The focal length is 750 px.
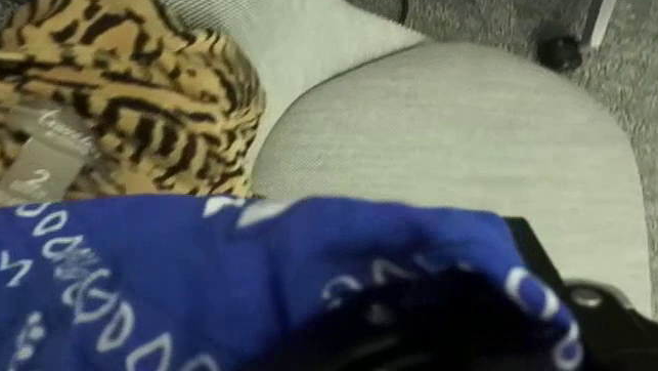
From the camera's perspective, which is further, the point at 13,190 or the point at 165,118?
the point at 165,118

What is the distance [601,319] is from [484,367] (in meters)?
0.031

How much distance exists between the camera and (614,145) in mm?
737

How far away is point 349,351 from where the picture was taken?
0.112 metres

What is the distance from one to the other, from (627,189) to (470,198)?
0.580 ft

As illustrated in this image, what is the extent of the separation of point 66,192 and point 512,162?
1.675 ft

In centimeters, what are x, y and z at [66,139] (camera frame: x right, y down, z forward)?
(-9.1, -1.6, 26.4)

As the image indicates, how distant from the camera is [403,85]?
2.284 feet

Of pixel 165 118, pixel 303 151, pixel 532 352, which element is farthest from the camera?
pixel 303 151

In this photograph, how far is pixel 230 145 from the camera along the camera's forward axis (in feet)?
1.047

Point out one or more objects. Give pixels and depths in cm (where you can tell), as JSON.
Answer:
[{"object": "bandana", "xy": [39, 343]}, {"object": "chair seat", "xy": [458, 127], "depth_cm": 69.5}]

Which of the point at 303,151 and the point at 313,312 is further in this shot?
the point at 303,151

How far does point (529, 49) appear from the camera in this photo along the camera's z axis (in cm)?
129.0

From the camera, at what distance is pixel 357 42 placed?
68.5 centimetres

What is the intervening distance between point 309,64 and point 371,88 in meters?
0.101

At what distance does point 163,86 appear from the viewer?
0.927 ft

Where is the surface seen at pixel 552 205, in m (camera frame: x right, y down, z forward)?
(0.213, 0.019, 0.709)

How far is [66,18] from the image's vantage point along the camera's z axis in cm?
27.3
